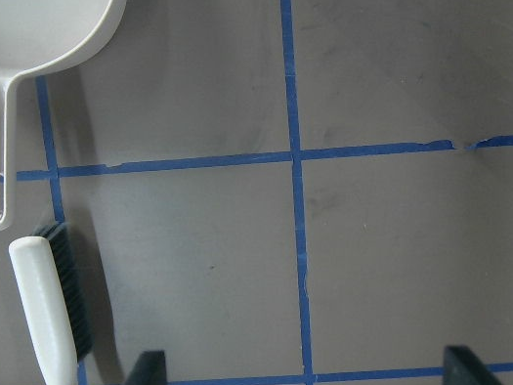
- Give the white dustpan's location relative to the fingertip point as (x, y, z) in millimeters; axes follow the camera with x right, y down, z forward.
= (-239, -225, 269)
